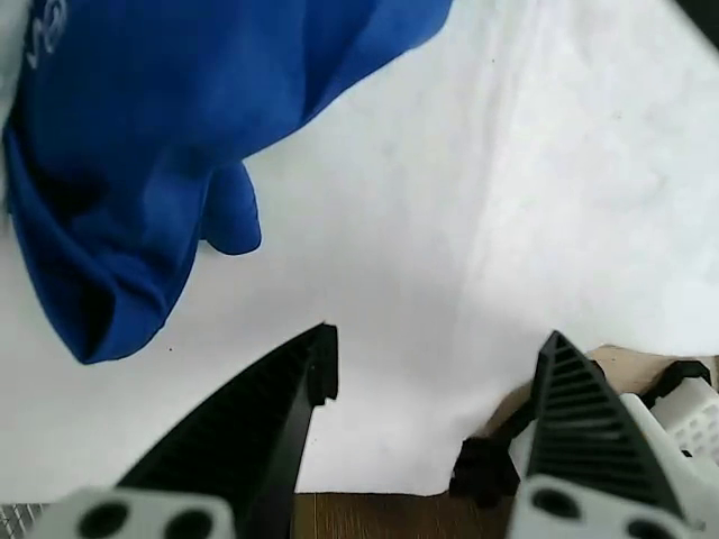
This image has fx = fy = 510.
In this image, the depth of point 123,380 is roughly 8.3 in.
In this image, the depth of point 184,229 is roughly 5.2 in.
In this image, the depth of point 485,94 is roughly 6.6 in.
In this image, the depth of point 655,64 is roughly 6.7 in.
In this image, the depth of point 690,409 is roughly 9.3 in.
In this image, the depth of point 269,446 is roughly 3.6 in.
